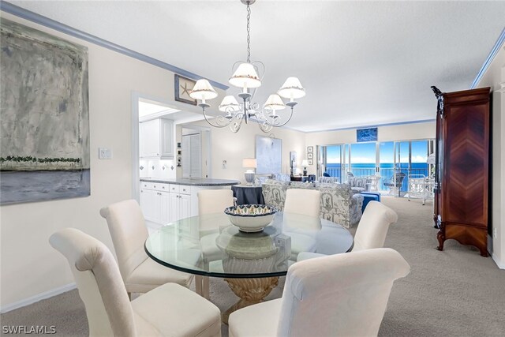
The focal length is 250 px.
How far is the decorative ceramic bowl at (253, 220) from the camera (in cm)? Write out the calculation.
Edge pixels: (224, 212), (276, 212)
Physical size ≈ 37.5 cm
Size in pixels = 276 - 224 = 52 px
Distance from the camera = focal length · physical size / size in pixels = 250 · 37.5 / 52 = 180.3 cm
